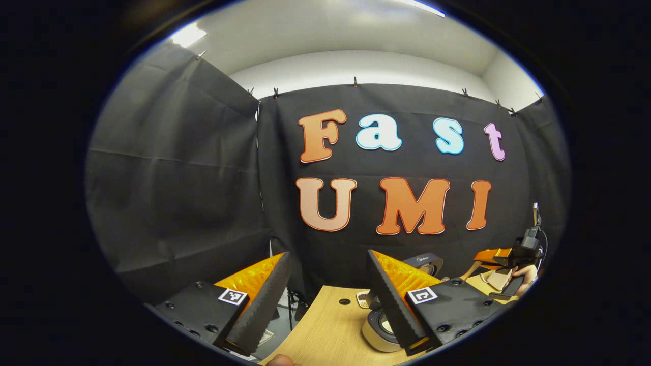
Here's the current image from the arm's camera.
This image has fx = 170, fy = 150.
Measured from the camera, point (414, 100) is 68.6 cm away.
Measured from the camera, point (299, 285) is 89.2 cm away.
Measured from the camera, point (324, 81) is 83.2 cm away.
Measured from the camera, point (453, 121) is 62.0 cm away.
